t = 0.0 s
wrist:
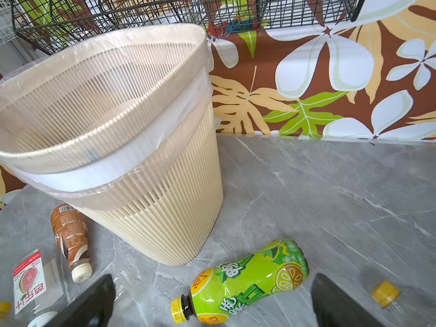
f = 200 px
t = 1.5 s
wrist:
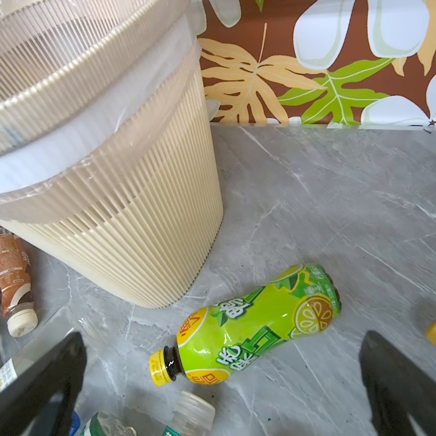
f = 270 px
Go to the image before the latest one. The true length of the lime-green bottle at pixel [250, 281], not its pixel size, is 21 cm.
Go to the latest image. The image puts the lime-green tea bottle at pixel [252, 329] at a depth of 27 cm.
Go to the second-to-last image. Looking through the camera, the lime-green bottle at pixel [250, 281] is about 28 cm away.
